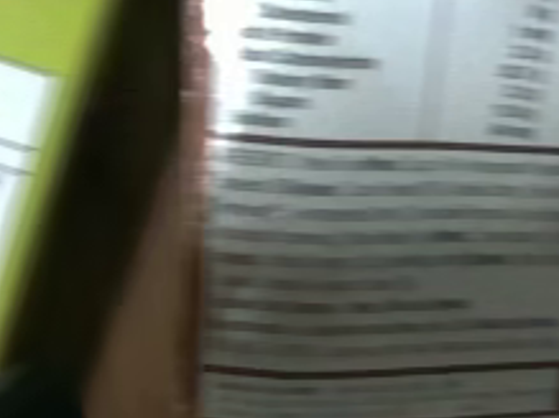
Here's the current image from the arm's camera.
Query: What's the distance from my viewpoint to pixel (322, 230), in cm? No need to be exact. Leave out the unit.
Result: 11
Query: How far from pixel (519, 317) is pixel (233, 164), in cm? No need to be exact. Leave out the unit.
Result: 5
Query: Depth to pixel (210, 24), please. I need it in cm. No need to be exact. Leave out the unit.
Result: 10
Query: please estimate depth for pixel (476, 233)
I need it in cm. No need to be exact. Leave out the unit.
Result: 11
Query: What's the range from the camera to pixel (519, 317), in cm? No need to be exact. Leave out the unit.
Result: 12
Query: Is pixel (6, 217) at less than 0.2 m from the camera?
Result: Yes
